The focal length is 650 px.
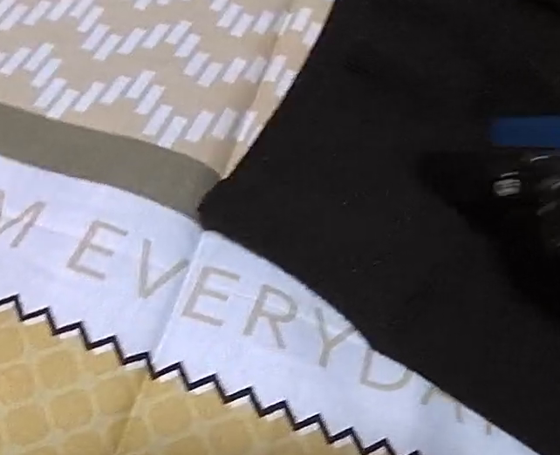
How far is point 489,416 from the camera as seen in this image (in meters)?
0.17

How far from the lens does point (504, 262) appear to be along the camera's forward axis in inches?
7.80

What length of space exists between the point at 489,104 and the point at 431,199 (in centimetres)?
5.8

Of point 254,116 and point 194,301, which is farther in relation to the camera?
point 254,116

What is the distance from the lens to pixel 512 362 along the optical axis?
0.18 m

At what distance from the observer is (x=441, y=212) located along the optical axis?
7.99 inches

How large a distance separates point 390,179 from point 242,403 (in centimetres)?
8.8

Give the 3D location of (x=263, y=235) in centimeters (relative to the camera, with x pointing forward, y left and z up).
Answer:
(18.8, 0.5, -0.2)

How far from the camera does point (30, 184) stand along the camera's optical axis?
18.1 cm

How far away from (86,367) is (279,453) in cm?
5.3

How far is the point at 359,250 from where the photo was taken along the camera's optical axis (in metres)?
0.19

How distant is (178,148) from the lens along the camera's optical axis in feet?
0.66

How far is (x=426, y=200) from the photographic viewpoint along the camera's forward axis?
0.20 meters

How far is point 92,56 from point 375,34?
10.6 cm

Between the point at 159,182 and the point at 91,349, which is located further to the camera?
the point at 159,182

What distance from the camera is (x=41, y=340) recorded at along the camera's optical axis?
157mm

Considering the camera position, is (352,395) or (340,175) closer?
(352,395)

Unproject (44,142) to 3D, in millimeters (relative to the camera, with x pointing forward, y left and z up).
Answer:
(190, 71, 27)

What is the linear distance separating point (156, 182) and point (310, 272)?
5.2 cm

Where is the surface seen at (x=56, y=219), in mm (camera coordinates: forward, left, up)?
(176, 62, 3)

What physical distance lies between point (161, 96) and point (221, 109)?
0.02 meters
